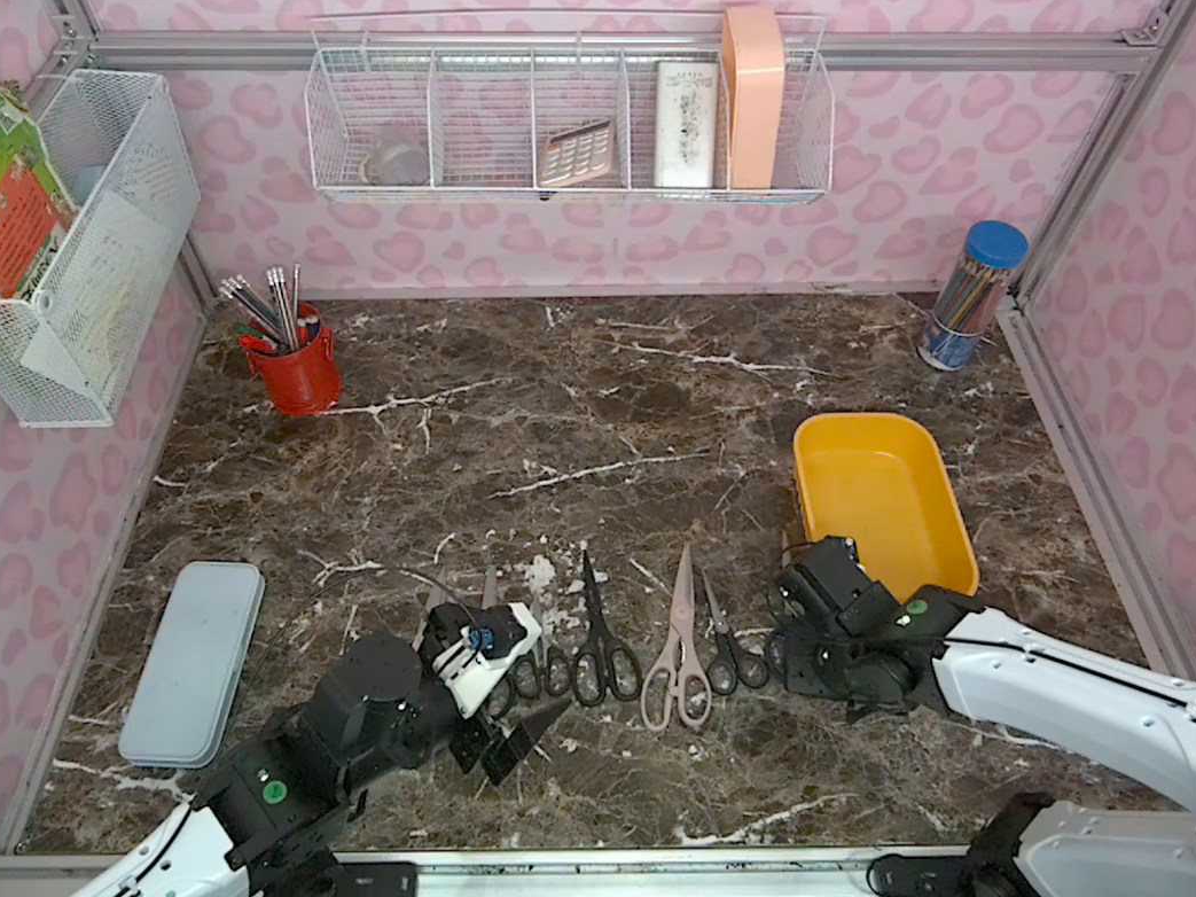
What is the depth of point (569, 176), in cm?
92.4
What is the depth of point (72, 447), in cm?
97.4
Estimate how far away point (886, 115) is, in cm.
106.5
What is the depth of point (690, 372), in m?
1.14
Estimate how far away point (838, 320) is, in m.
1.21
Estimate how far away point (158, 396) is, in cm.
117.2
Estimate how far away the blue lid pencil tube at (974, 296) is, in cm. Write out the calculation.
True size ≈ 22.0 cm
Edge pixels: (936, 372), (1011, 221)
Size in the image = √((1011 - 936)² + (372 - 221)²) = 169 px
Focal length ≈ 860 px
Depth = focal length · true size / size in the image = 860 · 22.0 / 169 = 112.0 cm
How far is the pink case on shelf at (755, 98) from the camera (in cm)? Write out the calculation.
True size ≈ 18.7 cm
Edge pixels: (755, 5), (755, 190)
Size in the image = 190 - 5 = 185 px
Depth = focal length · true size / size in the image = 860 · 18.7 / 185 = 86.9 cm
